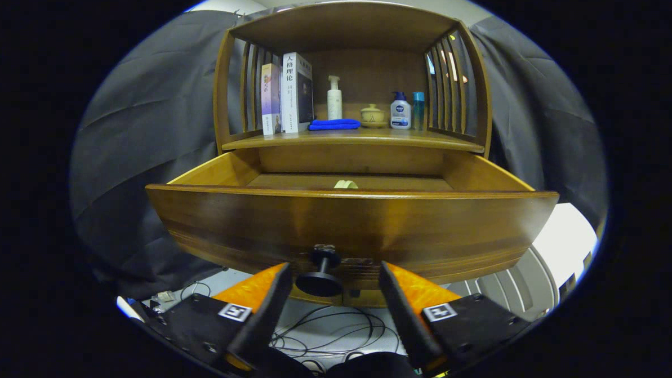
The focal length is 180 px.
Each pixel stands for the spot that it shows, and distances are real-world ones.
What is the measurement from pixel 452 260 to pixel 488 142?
0.858ft

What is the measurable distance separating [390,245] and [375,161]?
32.4 cm

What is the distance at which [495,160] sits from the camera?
0.710 m

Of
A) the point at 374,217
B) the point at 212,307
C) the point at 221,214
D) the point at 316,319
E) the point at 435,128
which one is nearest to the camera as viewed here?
the point at 212,307

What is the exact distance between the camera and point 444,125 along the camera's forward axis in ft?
1.410

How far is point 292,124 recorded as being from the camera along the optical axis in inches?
17.01

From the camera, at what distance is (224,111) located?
323 millimetres

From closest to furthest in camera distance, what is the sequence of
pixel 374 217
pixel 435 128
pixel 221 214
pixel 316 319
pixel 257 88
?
pixel 374 217, pixel 221 214, pixel 257 88, pixel 435 128, pixel 316 319

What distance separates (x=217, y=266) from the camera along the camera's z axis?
84.3 cm

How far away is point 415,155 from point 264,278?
16.42 inches

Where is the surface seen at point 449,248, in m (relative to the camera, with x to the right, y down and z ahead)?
(0.101, 0.060, 0.133)

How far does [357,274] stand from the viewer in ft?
0.518

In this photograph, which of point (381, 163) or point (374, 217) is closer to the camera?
point (374, 217)

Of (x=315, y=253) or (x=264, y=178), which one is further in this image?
(x=264, y=178)

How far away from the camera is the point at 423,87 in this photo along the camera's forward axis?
1.624 feet

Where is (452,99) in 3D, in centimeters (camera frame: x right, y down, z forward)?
(28.9, -26.1, 34.1)

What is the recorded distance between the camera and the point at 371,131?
397mm

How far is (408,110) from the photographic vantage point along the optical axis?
467 mm

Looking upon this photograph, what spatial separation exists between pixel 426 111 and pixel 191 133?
100.8 centimetres

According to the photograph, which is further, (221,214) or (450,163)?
(450,163)

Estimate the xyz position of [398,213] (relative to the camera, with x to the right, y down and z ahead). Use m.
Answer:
(0.044, 0.019, 0.123)

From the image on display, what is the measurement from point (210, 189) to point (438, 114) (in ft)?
1.880

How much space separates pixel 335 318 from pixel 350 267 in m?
0.702
